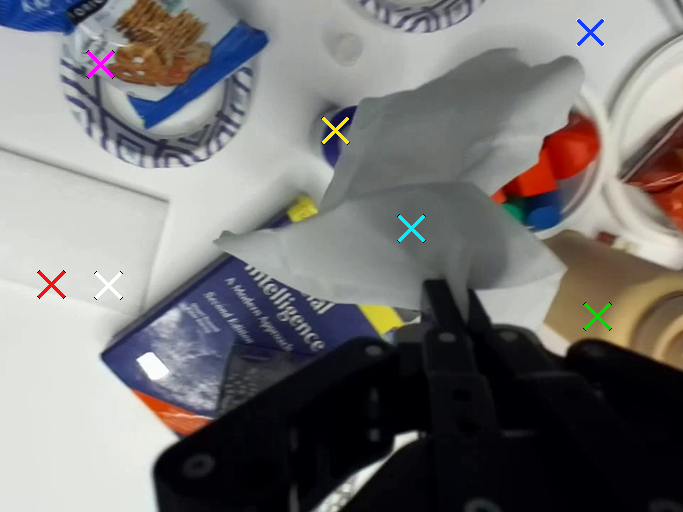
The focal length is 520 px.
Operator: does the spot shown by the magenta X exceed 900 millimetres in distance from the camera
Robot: no
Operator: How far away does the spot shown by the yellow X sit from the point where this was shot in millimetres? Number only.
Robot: 362
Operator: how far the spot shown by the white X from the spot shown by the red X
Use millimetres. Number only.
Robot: 50
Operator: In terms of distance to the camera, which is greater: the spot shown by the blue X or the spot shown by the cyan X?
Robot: spot shown by the blue X
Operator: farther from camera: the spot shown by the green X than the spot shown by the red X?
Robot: no
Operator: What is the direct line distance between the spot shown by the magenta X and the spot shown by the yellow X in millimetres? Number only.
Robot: 197
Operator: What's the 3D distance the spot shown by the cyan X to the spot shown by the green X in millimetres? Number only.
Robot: 278
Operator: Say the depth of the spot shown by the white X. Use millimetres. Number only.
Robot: 502
